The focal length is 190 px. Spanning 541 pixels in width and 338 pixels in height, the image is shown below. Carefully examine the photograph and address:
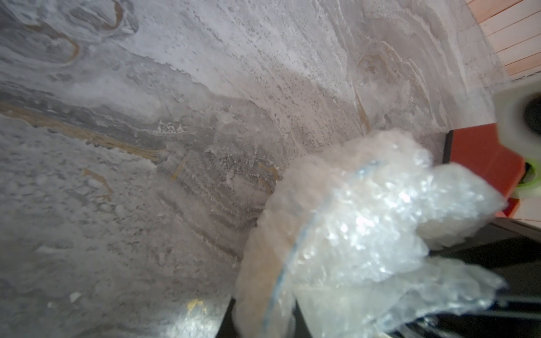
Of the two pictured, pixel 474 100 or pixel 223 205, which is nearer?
pixel 223 205

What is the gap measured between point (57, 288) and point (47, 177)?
4.3 centimetres

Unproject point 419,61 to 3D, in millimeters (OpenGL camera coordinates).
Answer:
(191, 130, -235)

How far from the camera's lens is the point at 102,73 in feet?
0.28

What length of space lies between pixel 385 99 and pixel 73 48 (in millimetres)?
239

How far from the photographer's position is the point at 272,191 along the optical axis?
0.13m

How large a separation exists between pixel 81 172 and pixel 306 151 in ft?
0.42

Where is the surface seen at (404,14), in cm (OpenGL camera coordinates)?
(16.1, 17.2, -22.0)

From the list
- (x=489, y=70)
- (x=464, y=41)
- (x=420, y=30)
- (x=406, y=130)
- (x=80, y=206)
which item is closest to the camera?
(x=80, y=206)

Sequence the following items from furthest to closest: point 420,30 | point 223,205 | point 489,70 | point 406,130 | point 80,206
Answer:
1. point 489,70
2. point 420,30
3. point 406,130
4. point 223,205
5. point 80,206

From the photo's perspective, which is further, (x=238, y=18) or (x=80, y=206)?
(x=238, y=18)

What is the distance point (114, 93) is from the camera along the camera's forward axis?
0.09 m

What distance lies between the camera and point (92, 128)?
8.4 cm

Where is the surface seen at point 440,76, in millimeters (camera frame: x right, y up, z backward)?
(244, 125, -264)

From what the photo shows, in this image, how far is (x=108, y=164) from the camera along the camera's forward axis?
87mm

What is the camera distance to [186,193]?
102 millimetres

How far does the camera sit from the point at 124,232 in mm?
89

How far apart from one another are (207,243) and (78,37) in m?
0.11

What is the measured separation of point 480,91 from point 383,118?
1.061 ft

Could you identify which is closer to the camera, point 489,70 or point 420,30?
point 420,30

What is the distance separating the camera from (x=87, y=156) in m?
0.08

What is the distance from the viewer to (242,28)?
12.0 cm

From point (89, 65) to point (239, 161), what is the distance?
8.0 centimetres
